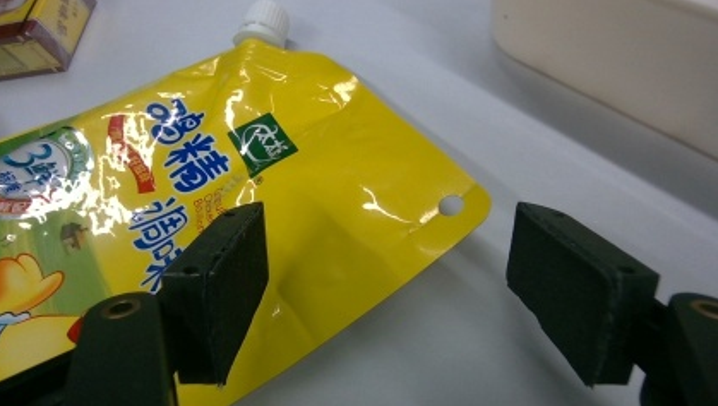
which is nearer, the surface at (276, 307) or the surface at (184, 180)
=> the surface at (276, 307)
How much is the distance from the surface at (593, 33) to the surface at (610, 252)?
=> 7.8 cm
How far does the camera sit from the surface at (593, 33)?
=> 11.2 cm
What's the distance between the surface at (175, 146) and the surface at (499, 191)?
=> 12.2 cm
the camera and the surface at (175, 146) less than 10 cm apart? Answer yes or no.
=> no
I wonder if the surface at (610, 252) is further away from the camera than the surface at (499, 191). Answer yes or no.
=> no
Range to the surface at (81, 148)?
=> 14.2 cm
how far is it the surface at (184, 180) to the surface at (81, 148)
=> 4.5 cm
